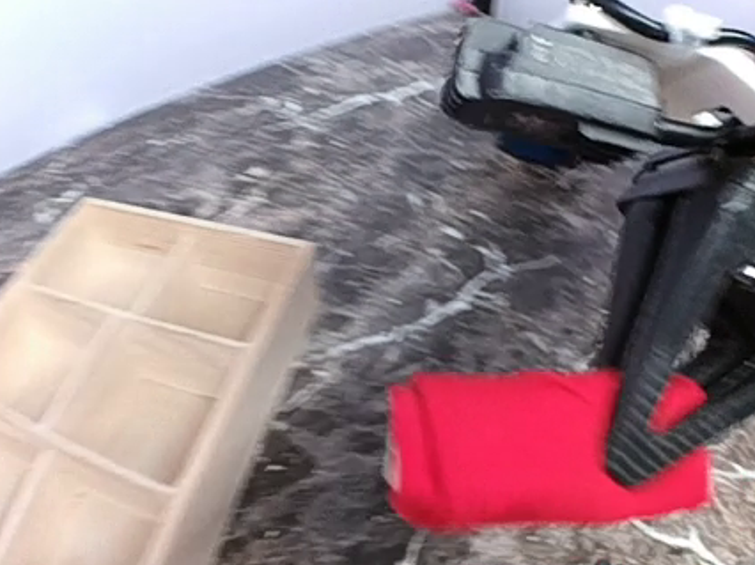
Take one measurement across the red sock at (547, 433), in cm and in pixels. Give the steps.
True size ≈ 3.8 cm
Endpoints: (545, 372), (550, 522)
Size in pixels = √((550 − 545)² + (522 − 372)²) = 150 px
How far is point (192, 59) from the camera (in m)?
0.547
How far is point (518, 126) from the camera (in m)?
0.151
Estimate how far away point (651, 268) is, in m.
0.170
